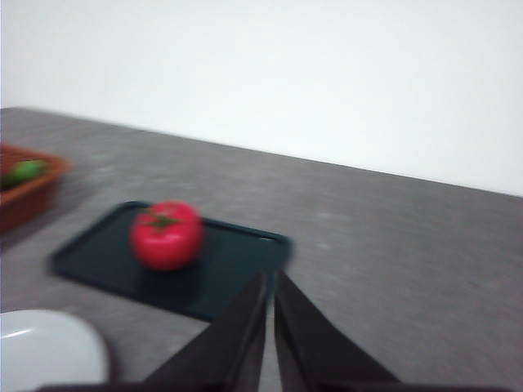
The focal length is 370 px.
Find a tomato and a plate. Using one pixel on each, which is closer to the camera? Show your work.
Tomato: pixel (166, 234), depth ≈ 40.7 cm
Plate: pixel (50, 346), depth ≈ 33.6 cm
Compare the depths: 33.6 < 40.7
Answer: plate
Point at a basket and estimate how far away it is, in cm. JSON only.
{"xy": [28, 199], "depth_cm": 48.2}
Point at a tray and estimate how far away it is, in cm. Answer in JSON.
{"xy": [96, 259], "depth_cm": 44.7}
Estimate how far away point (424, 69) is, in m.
0.625
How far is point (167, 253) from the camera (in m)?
0.407
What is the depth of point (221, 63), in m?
0.718
